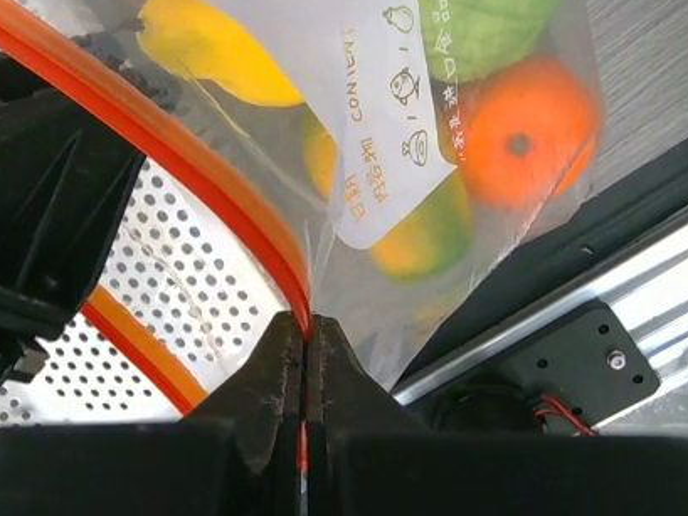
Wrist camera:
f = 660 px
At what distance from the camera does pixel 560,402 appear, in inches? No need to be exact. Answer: 16 in.
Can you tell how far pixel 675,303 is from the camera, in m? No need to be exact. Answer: 0.38 m.
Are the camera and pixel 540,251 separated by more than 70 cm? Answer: No.
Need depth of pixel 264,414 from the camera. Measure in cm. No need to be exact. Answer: 9 cm.
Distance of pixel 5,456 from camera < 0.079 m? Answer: Yes.
